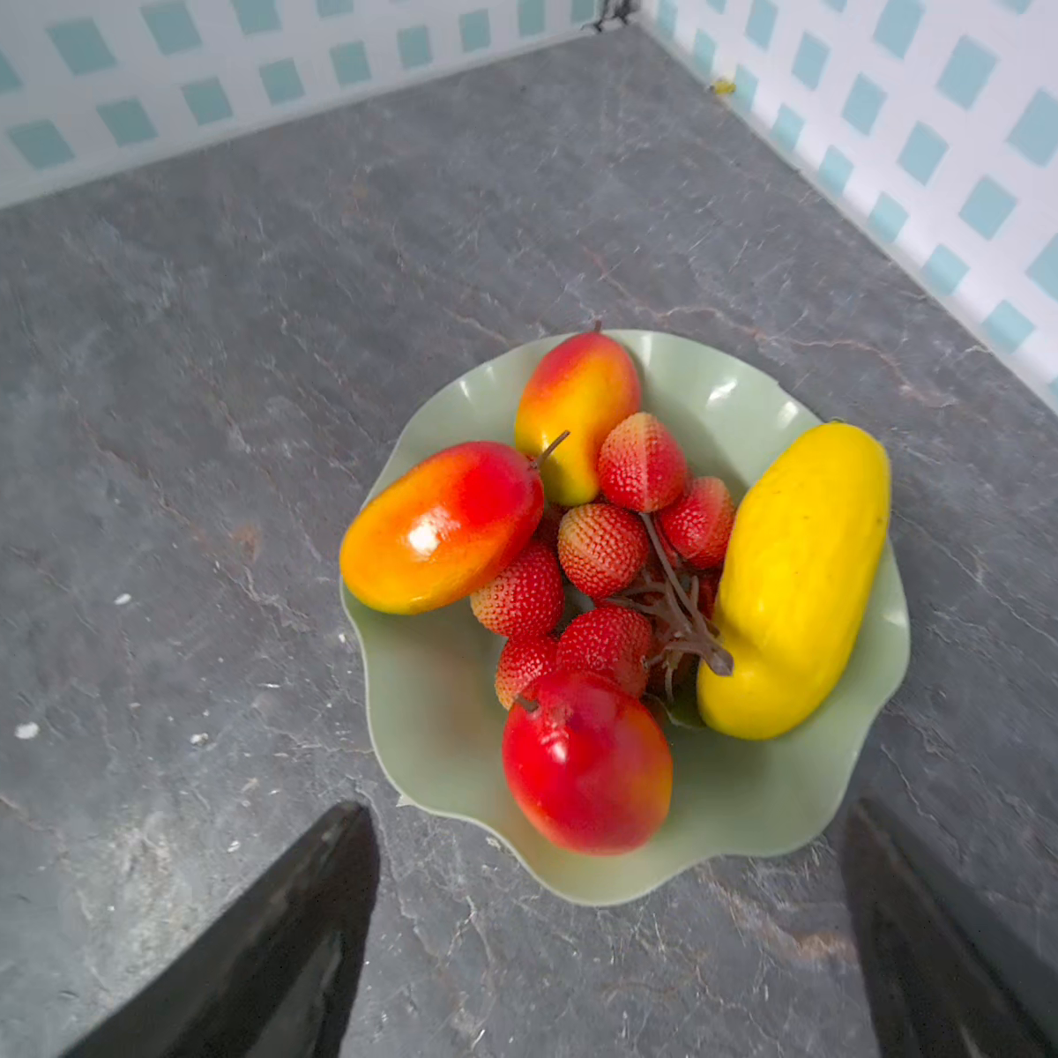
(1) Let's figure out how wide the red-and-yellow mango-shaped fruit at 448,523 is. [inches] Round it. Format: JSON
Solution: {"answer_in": 2}
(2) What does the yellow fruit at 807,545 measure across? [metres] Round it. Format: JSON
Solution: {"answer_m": 0.05}
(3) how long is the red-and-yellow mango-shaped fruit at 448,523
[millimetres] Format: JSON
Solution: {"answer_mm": 79}
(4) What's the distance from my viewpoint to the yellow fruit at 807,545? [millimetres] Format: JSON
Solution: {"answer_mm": 215}
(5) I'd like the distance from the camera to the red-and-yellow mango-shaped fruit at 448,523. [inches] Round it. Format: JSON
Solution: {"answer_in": 8}
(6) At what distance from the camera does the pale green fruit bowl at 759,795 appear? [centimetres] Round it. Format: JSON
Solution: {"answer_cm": 22}
